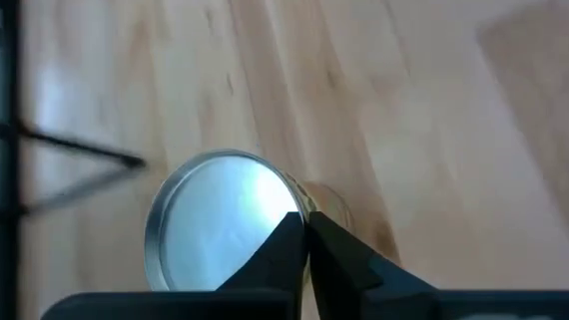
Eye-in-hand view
* **depth to the spot at (237, 86) (inches):** 11.0
* **d_depth(the spot at (94, 9), the spot at (69, 281)) (inches):** 2.7
* **the spot at (132, 181) distance to camera (inches):** 12.1
* **the spot at (358, 259) observed depth (inches):** 2.8
